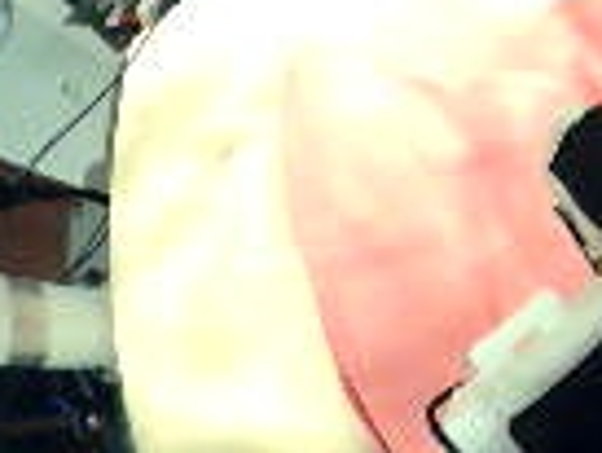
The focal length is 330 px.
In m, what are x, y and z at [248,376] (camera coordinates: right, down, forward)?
(-0.043, 0.117, 0.261)

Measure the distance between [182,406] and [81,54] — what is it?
212.7 centimetres

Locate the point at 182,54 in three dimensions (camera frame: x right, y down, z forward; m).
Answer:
(-0.162, -0.210, 0.384)

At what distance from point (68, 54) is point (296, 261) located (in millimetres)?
2103

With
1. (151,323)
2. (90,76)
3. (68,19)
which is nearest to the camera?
(151,323)

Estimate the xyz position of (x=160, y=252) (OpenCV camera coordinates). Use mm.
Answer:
(-140, 31, 333)

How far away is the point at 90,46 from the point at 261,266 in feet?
7.266

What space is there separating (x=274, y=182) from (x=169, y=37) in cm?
32.0

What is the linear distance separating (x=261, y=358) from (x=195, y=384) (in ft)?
0.266

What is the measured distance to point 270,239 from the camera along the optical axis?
10.43 inches

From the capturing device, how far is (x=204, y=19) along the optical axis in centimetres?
37.9

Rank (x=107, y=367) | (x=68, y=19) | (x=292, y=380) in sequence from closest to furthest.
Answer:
1. (x=292, y=380)
2. (x=107, y=367)
3. (x=68, y=19)

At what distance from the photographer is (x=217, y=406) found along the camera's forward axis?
273 mm

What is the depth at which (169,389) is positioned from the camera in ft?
1.000

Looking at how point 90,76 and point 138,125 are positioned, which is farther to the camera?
point 90,76

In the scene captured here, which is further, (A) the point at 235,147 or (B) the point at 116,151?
(B) the point at 116,151

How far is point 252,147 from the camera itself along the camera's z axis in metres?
0.290

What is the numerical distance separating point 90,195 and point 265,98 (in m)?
0.308

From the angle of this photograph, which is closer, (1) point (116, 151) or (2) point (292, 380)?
(2) point (292, 380)

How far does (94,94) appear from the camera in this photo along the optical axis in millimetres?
1699

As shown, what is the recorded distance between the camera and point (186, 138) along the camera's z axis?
0.342 meters

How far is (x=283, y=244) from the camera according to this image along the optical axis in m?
0.258

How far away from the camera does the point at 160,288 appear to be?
326 mm
